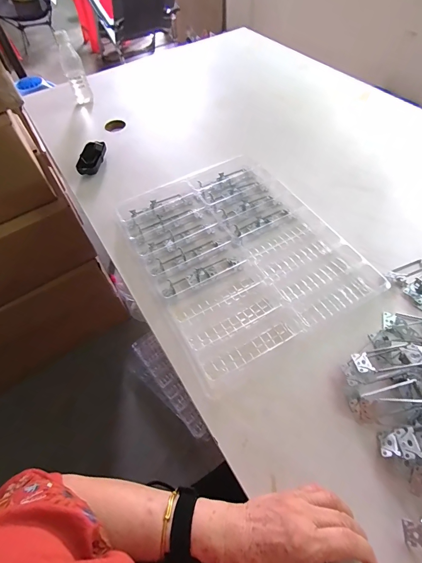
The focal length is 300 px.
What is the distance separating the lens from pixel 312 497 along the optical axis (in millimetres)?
331

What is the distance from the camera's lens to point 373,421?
39.7 centimetres

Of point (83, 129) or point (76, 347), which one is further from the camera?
point (76, 347)

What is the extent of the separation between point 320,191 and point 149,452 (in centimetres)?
95.9

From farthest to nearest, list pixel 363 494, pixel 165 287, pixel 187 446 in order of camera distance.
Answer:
pixel 187 446, pixel 165 287, pixel 363 494

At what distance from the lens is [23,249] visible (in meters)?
0.83

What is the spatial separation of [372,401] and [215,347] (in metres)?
0.22

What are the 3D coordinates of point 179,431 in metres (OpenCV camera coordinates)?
(-0.109, 0.512, 1.025)

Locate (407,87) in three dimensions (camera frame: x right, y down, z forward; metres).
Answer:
(0.926, -0.911, 1.412)

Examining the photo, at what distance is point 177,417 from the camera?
41.35 inches

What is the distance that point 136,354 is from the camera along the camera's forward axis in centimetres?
117.0

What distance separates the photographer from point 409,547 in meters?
0.33

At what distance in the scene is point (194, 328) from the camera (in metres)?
0.48

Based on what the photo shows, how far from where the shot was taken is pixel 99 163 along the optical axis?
0.71 meters

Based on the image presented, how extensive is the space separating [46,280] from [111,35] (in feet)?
6.71

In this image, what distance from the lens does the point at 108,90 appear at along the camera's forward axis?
950 mm

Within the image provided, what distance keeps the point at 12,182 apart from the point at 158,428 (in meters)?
0.88

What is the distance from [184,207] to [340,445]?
50.1cm

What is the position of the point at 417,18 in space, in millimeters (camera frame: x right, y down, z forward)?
(873, -1114, 1270)

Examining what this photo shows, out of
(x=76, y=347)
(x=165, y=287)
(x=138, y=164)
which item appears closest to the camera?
(x=165, y=287)

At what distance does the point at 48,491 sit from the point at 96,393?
1.16 metres

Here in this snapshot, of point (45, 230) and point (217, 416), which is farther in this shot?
point (45, 230)

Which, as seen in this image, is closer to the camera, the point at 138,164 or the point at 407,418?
the point at 407,418
